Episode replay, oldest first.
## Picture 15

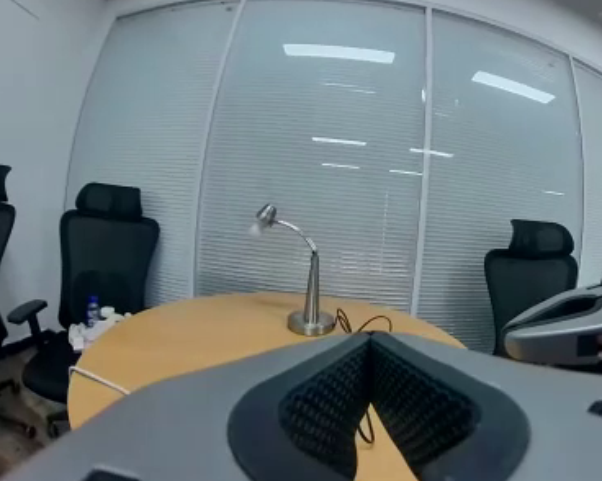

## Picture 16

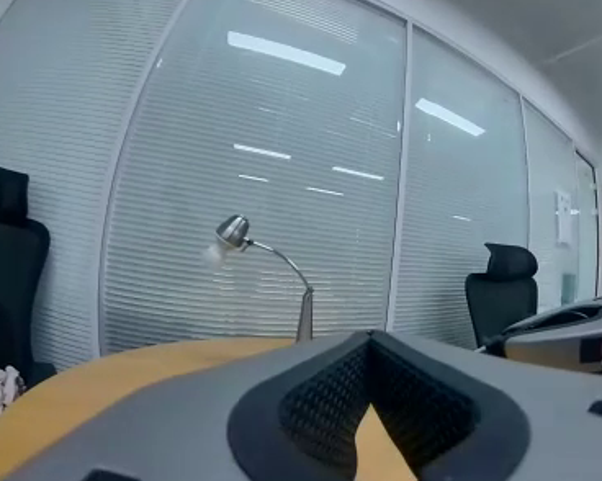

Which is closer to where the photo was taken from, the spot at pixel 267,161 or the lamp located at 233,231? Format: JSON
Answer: {"answer": "lamp located at 233,231"}
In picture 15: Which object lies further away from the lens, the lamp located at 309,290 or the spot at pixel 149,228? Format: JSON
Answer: {"answer": "spot at pixel 149,228"}
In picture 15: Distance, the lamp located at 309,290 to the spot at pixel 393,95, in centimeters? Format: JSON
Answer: {"answer_cm": 99.4}
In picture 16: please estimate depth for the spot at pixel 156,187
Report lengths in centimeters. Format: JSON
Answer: {"answer_cm": 82.0}
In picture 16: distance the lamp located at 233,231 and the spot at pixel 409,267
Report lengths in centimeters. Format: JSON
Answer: {"answer_cm": 79.1}
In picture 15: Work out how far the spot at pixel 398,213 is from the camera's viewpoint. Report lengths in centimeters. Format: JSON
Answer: {"answer_cm": 107.0}
